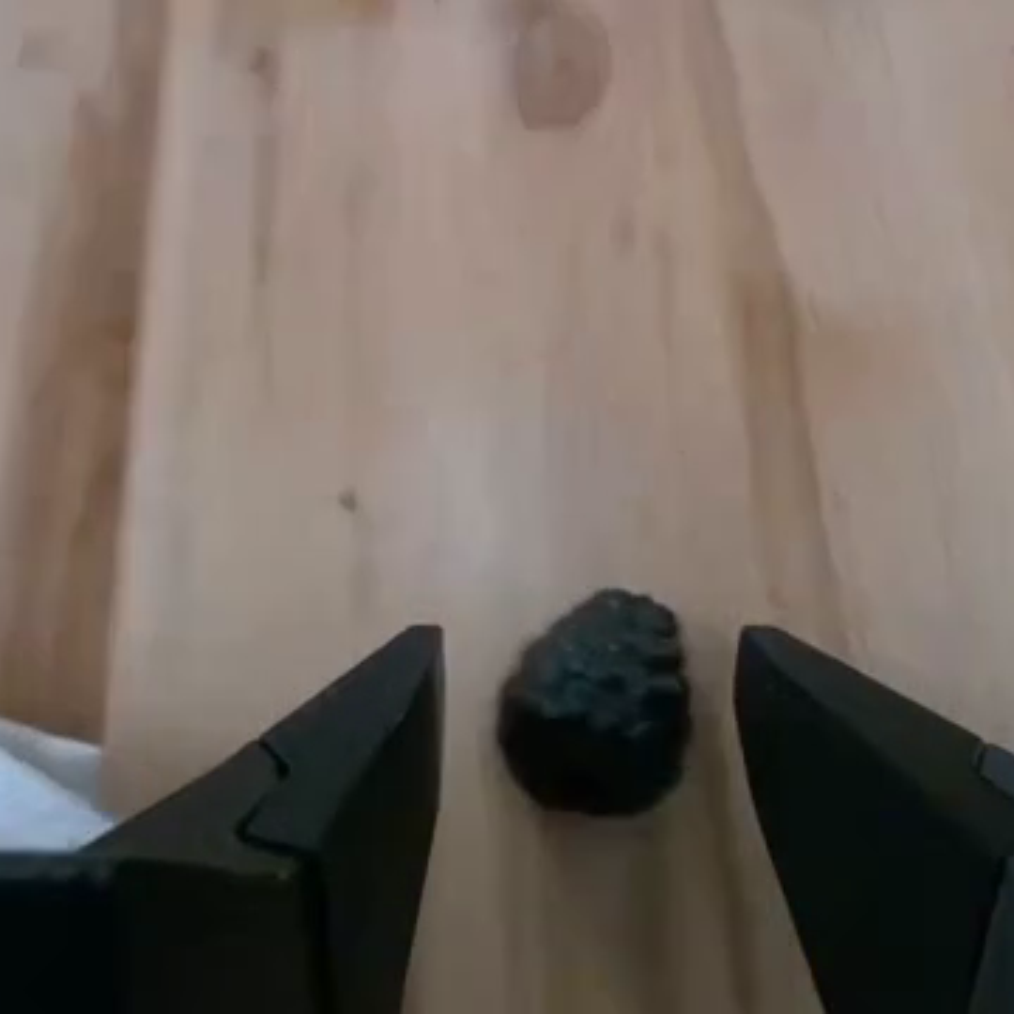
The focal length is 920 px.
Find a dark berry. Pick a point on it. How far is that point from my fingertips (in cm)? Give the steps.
Where the fingertips would meet: at (608, 675), depth ≈ 11.0 cm
Dark berry: at (598, 702), depth ≈ 10.6 cm
Forward = object depth - fingertip depth = 10.6 - 11.0 = -0.4 cm
Right of the fingertips ≈ -0.1 cm
Down from the fingertips ≈ 0.3 cm
Total distance = √(forward² + right² + down²) = √((-0.4)² + (-0.1)² + 0.3²) = 0.5 cm
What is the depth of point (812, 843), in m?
0.086
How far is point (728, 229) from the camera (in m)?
0.149
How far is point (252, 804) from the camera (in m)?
0.064
